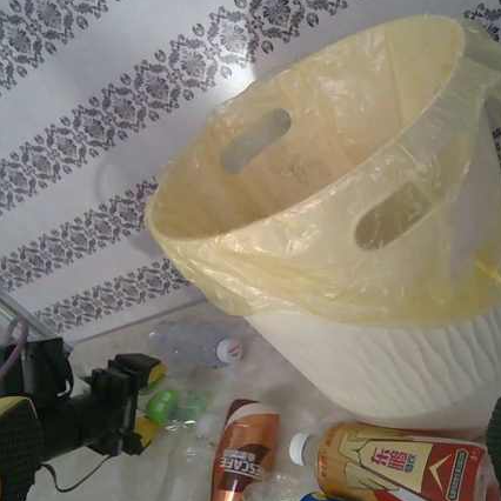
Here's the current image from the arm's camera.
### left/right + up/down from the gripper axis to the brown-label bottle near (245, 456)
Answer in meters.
0.017 left / 0.318 down

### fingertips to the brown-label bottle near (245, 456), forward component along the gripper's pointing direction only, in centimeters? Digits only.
25.4

